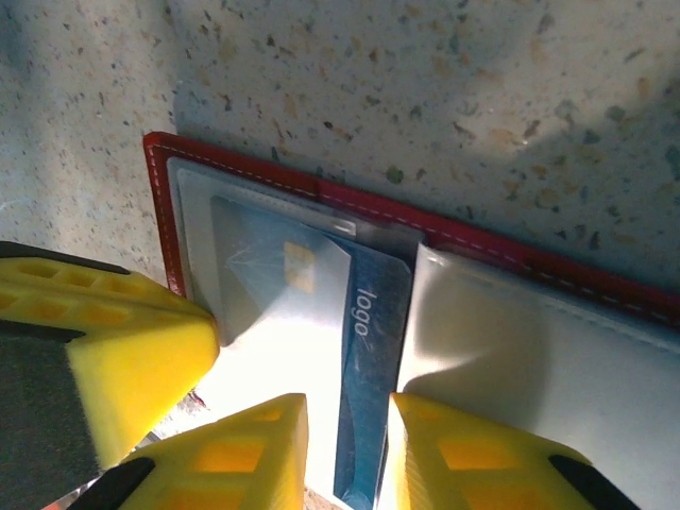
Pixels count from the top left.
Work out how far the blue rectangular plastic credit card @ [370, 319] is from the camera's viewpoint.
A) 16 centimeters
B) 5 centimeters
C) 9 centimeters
C) 9 centimeters
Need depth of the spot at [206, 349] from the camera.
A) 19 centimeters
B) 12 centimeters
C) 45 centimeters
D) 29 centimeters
B) 12 centimeters
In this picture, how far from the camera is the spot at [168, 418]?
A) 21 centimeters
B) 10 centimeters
A) 21 centimeters
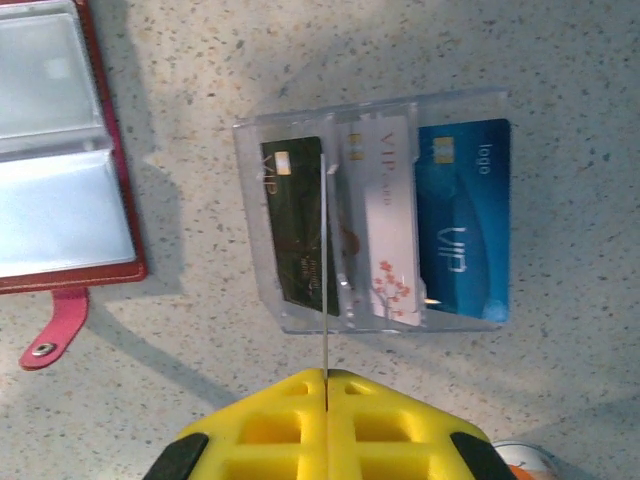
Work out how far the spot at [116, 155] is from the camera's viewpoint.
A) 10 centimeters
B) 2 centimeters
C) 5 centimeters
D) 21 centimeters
D) 21 centimeters
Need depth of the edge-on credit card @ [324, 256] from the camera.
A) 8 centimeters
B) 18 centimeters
B) 18 centimeters
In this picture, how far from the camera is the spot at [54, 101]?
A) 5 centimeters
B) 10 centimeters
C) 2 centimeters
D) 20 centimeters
D) 20 centimeters
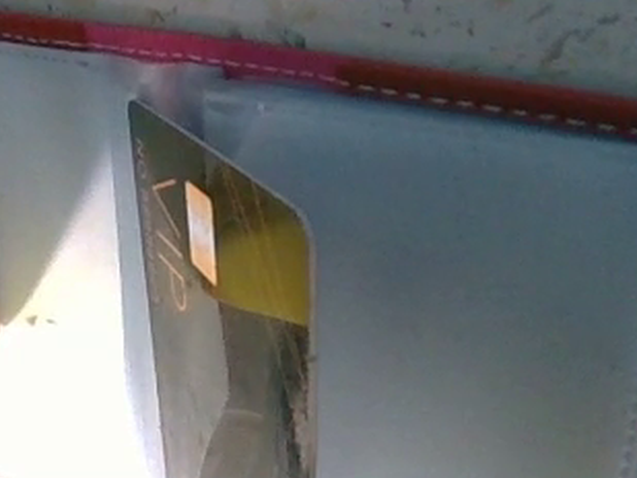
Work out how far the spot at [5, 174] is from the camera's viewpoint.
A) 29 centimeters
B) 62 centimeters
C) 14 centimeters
C) 14 centimeters
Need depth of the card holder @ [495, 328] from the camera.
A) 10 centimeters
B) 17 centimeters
A) 10 centimeters
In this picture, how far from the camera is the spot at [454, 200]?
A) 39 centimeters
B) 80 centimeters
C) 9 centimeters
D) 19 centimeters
C) 9 centimeters
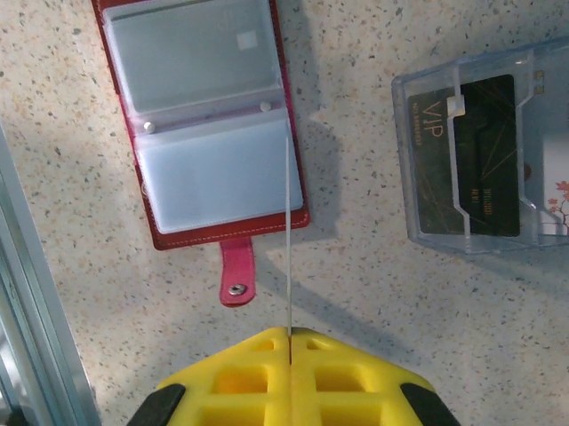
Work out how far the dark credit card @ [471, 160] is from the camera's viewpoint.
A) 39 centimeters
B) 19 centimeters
B) 19 centimeters
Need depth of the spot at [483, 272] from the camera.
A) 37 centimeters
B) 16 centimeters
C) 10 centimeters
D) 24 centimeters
D) 24 centimeters
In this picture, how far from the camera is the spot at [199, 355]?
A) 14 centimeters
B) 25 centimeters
B) 25 centimeters
